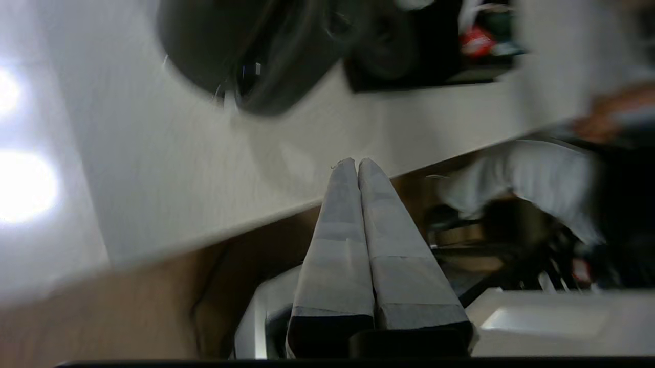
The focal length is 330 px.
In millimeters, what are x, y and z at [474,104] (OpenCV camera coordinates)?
(278, -160, 631)

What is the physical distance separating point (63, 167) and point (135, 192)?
59 millimetres

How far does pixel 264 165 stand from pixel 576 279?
637 mm

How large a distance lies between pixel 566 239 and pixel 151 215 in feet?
2.449

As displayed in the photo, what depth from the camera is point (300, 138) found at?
0.404 meters

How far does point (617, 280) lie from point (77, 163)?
0.811 metres

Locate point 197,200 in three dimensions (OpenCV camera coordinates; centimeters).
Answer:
(-12.8, 1.2, 32.6)

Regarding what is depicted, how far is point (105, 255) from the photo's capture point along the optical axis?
284 mm

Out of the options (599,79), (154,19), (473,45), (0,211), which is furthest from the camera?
(599,79)

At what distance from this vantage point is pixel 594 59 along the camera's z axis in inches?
36.55

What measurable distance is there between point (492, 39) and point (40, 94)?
1.956 feet

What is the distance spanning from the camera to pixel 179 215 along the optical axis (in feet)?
1.031

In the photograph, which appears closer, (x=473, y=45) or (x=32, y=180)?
(x=32, y=180)

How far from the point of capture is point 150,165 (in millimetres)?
309

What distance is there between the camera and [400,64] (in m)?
0.497

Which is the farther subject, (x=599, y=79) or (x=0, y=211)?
(x=599, y=79)

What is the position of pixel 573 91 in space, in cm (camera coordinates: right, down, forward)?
(61.9, -24.4, 83.0)

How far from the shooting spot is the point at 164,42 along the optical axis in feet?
1.101

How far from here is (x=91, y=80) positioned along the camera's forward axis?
0.981 ft

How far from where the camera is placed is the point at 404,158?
1.622 feet

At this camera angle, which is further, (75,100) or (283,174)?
(283,174)

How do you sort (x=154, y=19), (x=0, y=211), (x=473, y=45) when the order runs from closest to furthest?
(x=0, y=211) < (x=154, y=19) < (x=473, y=45)

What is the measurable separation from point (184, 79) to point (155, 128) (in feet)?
0.201
